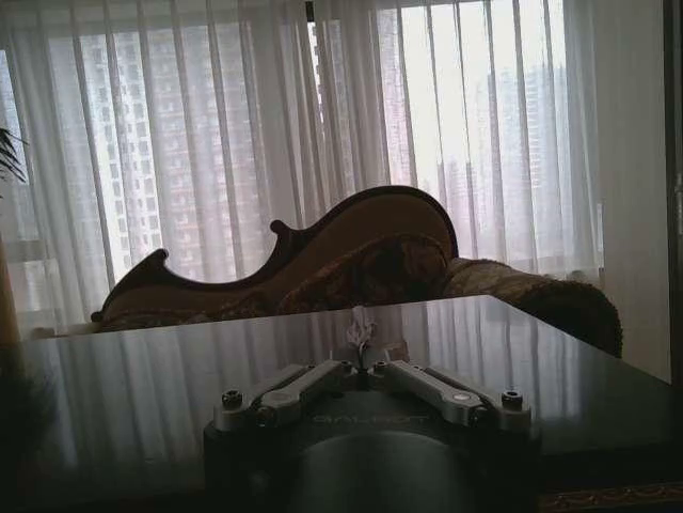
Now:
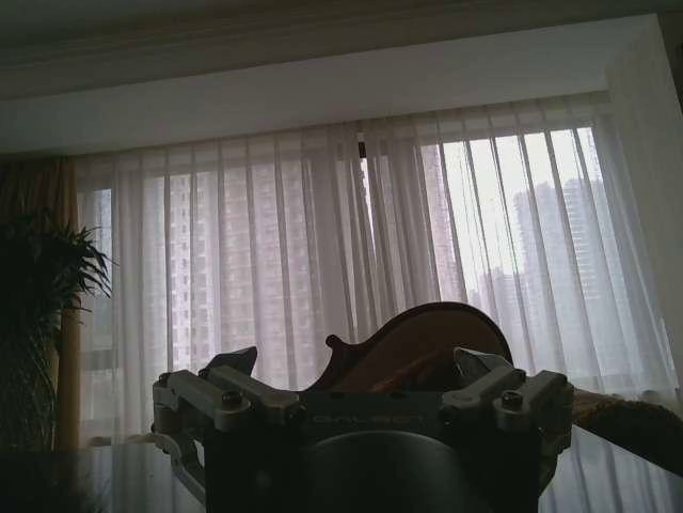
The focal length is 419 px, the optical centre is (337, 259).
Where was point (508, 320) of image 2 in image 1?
[456, 204]
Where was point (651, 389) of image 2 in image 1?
[579, 269]
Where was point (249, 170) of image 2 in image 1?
[177, 31]
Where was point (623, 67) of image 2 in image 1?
out of view
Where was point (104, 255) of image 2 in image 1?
[8, 133]
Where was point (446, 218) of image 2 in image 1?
[400, 96]
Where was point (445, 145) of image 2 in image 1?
[403, 10]
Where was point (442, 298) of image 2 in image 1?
[392, 182]
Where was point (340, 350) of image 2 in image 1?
[287, 234]
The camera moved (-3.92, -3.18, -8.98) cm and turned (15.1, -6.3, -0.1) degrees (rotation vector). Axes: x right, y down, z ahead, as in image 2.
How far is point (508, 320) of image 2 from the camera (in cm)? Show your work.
Same point in image 1: (456, 204)
Lens distortion: small
With the camera's turn undone = (456, 204) rotated by (-15.1, 6.3, 0.1) degrees = (508, 315)
Shift in y = 315 - 320 = -5 px, too small to triangulate
Depth by eye ~ 253.1 cm
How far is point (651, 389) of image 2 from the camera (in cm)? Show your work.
Same point in image 1: (579, 269)
Lens distortion: small
With the camera's turn undone = (579, 269) rotated by (-15.1, 6.3, 0.1) degrees = (658, 389)
Shift in x = 658 - 651 = 7 px, too small to triangulate
Depth by eye ~ 237.8 cm
